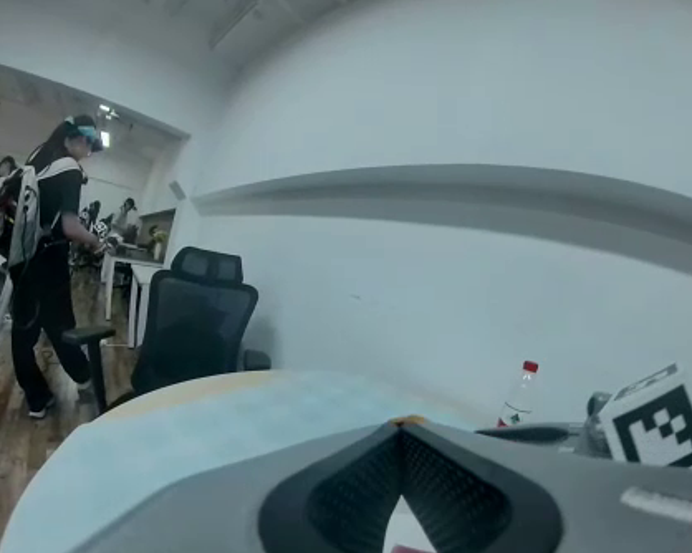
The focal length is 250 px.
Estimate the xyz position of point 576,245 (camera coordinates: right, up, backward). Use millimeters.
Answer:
(687, 114, -567)

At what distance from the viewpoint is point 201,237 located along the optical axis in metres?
2.37

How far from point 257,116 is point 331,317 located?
1.60 meters

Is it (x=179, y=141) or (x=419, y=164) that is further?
(x=179, y=141)

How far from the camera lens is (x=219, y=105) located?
2410 millimetres

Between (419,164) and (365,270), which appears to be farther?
(365,270)

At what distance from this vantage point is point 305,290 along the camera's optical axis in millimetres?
1267

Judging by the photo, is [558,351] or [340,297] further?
[340,297]

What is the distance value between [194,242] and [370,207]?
84.81 inches

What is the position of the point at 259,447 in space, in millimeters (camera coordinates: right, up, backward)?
(-160, -289, -369)

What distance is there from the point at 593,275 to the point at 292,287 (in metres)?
1.30

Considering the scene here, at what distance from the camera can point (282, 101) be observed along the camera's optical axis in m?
1.51

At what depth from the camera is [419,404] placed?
25.25 inches

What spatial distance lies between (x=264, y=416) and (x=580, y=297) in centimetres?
89.4

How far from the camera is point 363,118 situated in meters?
1.00

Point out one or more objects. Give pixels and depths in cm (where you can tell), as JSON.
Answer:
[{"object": "person", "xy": [45, 257]}, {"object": "black office chair", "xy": [194, 323], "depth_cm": 109.3}]

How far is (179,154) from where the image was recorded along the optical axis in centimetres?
253.1

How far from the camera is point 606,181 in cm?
43.3
